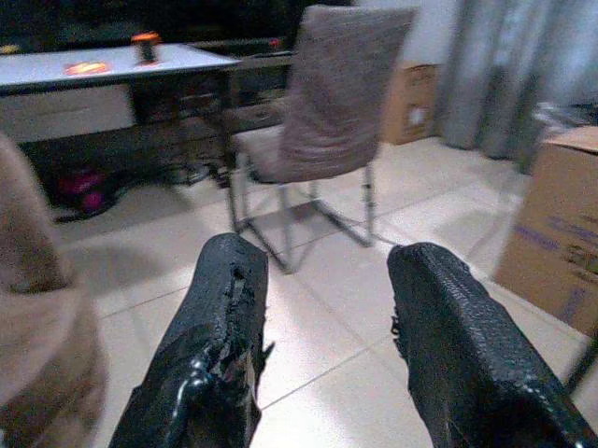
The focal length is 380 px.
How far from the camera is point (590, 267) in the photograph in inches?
40.50

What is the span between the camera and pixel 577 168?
976mm

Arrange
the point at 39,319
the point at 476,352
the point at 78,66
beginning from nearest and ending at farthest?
the point at 476,352 → the point at 39,319 → the point at 78,66

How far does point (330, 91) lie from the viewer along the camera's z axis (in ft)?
3.283

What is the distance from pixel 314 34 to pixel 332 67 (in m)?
0.100

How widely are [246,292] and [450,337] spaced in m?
0.039

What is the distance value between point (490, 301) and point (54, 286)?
95.8 centimetres

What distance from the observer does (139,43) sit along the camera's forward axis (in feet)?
3.881

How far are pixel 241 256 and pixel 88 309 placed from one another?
3.310ft

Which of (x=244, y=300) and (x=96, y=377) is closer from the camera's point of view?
(x=244, y=300)

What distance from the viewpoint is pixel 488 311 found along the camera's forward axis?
67 millimetres

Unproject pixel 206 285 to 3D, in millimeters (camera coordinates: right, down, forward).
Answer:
(-17, 12, 71)

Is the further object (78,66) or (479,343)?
(78,66)

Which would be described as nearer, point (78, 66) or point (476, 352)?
point (476, 352)

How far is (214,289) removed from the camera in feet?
0.229

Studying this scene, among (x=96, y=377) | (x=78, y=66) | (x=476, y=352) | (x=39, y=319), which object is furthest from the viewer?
(x=78, y=66)

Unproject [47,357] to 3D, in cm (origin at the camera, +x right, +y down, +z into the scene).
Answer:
(-47.1, 25.5, 70.5)

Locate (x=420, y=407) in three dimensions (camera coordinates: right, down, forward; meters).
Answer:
(0.027, 0.041, 0.082)

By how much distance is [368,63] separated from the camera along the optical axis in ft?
3.332

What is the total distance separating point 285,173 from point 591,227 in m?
0.852

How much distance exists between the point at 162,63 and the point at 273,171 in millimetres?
513

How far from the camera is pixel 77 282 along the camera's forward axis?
3.013 feet

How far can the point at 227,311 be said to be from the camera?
0.217 feet
